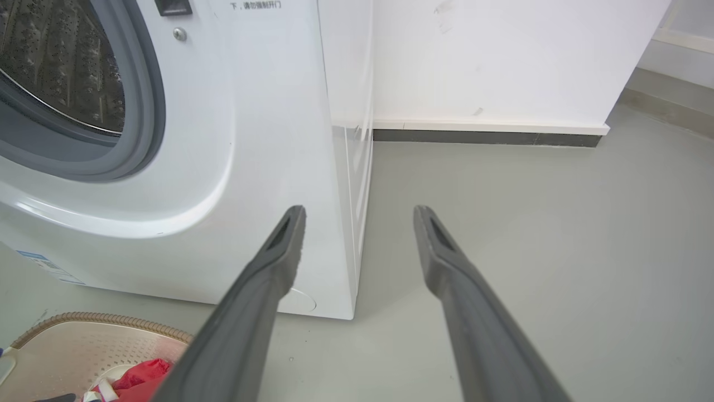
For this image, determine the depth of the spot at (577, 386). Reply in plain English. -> Estimated at 39.6 cm.
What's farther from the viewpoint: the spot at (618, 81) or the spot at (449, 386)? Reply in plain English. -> The spot at (618, 81) is further away.
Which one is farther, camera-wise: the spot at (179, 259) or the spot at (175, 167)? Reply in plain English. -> Probably the spot at (179, 259).
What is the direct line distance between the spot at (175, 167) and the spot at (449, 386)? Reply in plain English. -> Looks like 47.7 cm.
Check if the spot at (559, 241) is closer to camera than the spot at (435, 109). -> Yep.
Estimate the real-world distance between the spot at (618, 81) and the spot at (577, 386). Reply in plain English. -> 72.7 cm or so.
